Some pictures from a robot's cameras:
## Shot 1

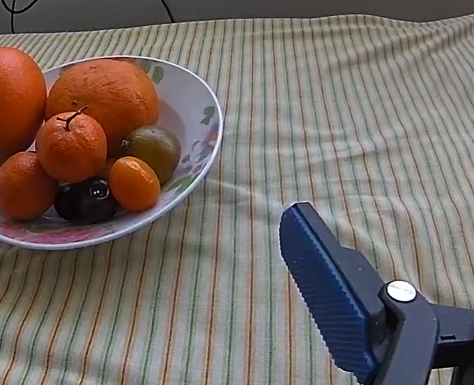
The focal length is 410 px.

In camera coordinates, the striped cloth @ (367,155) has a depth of 10 inches.
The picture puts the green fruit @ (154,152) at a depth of 9 inches.
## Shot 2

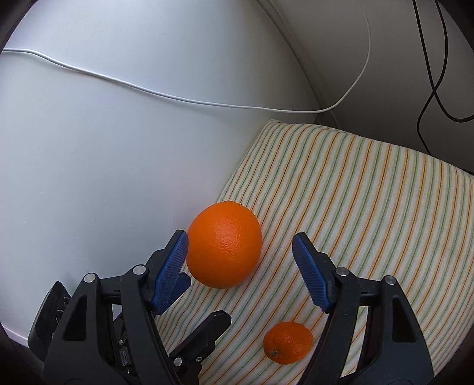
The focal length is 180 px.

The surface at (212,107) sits 7 inches from the camera.
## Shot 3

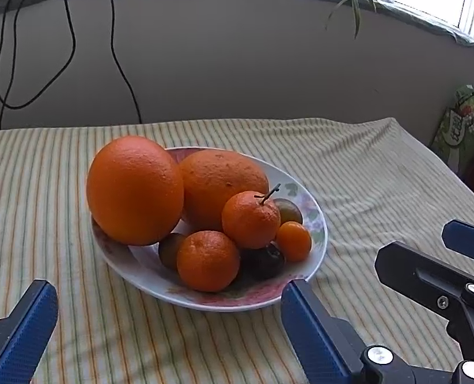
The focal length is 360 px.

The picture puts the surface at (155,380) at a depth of 7 inches.
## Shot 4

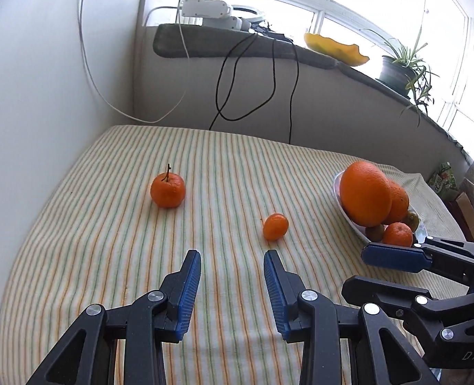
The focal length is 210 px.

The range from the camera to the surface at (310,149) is 15 inches.
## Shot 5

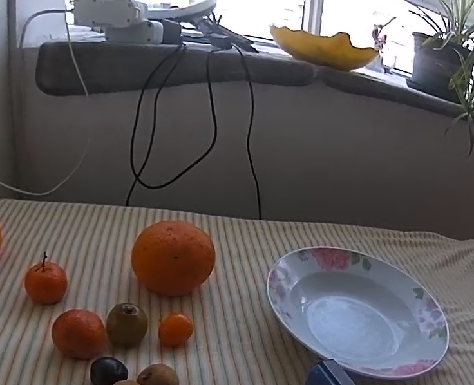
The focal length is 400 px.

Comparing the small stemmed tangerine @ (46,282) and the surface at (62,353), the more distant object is the small stemmed tangerine @ (46,282).
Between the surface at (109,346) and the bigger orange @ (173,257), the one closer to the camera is the surface at (109,346).
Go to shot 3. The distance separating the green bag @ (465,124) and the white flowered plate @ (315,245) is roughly 29 inches.
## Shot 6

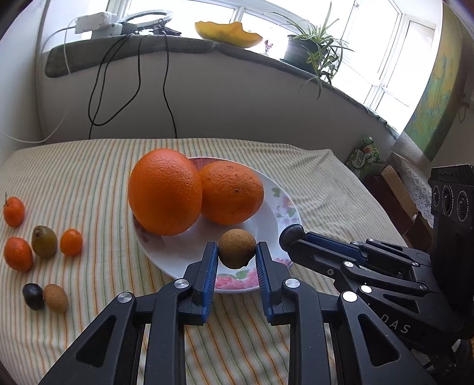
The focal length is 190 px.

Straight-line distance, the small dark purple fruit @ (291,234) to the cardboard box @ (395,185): 31 inches.
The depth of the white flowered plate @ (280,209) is 9 inches.
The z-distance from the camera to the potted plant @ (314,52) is 15 inches.
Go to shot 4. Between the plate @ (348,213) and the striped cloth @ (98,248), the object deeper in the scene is the plate.
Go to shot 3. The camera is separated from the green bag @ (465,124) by 29 inches.
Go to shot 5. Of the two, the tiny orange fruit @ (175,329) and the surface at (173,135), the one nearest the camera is the tiny orange fruit @ (175,329).
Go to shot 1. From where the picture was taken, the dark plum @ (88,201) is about 8 inches away.
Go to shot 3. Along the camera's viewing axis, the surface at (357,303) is 10 inches out.
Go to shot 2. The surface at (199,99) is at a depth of 6 inches.
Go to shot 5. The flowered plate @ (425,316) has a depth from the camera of 13 inches.
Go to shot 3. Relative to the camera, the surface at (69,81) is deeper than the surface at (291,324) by 14 inches.
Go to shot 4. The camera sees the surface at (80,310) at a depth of 4 inches.
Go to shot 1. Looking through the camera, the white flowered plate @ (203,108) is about 10 inches away.
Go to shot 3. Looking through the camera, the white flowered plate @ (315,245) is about 10 inches away.
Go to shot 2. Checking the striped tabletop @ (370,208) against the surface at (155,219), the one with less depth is the striped tabletop @ (370,208).
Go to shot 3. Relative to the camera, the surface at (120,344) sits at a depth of 8 inches.
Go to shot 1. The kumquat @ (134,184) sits 8 inches from the camera.
